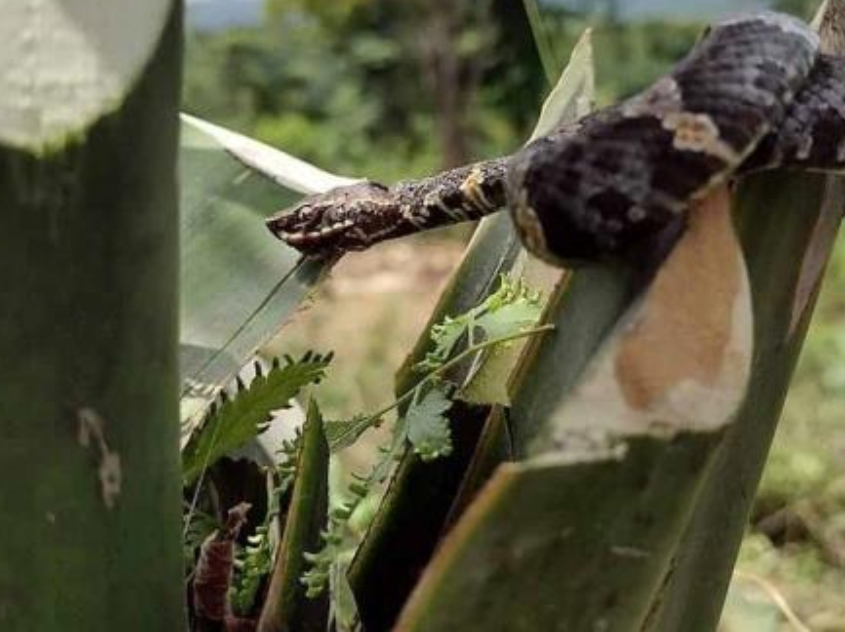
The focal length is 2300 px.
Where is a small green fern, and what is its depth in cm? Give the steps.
Pixel: (248, 410)
Edge pixels: (182, 465), (330, 354)
Span in the image = √((330 - 182)² + (465 - 354)²) = 185 px
Actual span ≈ 4.8 cm
Depth = focal length · actual span / span in the image = 2300 · 4.8 / 185 = 59.7 cm
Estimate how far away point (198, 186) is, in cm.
68.1
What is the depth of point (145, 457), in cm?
50.1
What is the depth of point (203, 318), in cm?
65.5
